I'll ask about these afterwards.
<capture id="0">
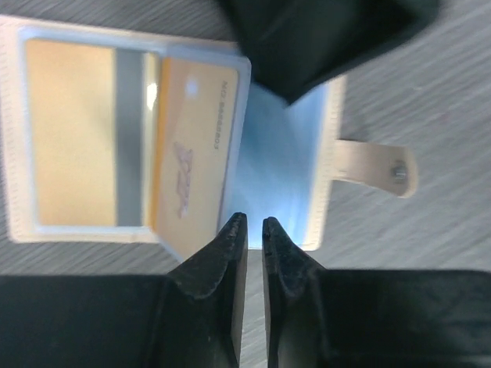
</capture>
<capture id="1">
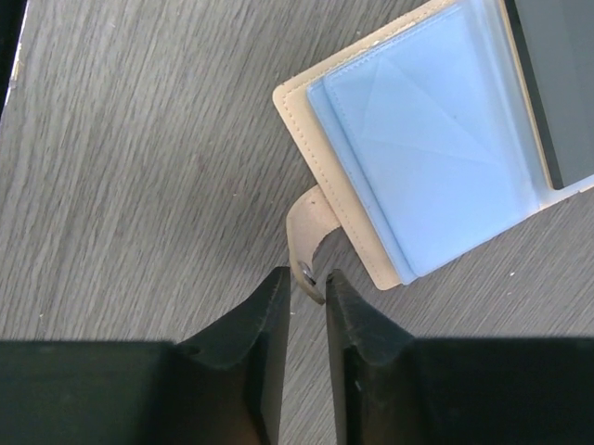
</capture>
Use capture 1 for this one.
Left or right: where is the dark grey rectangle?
right
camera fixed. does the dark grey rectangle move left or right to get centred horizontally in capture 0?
right
